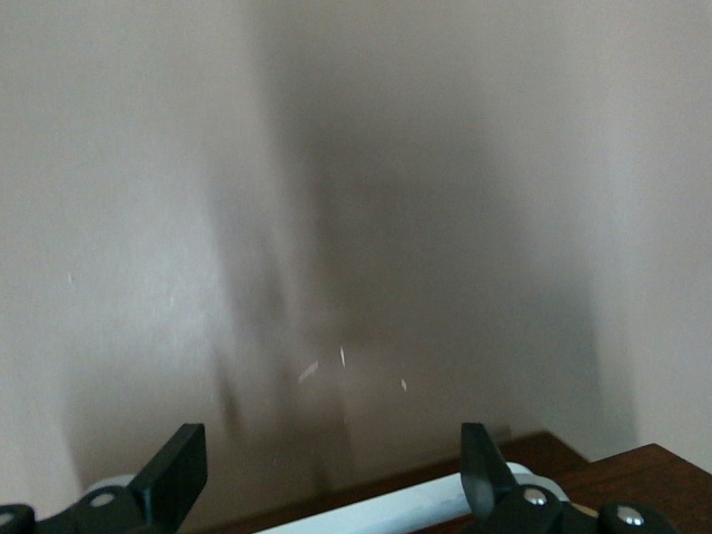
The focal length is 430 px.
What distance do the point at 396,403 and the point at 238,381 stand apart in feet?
0.347

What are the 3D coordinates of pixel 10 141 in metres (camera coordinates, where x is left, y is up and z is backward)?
(0.193, 0.072, -0.236)

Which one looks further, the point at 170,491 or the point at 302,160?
the point at 302,160

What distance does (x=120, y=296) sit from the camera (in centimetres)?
25.5

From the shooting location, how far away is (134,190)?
0.821ft

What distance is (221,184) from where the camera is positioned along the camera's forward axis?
0.259 metres

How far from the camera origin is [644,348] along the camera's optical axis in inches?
12.82

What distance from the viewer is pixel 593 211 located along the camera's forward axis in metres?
0.308

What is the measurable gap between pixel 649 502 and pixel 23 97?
1.357 ft

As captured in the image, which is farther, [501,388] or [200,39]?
[501,388]

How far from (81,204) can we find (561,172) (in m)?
0.307

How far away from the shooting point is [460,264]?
29.3 centimetres

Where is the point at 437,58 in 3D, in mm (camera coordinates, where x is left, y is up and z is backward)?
(-50, 138, -276)

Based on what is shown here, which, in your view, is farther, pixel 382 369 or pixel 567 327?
pixel 567 327

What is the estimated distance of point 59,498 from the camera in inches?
10.19

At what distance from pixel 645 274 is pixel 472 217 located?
14.6 centimetres

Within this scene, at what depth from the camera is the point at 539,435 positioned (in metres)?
0.316
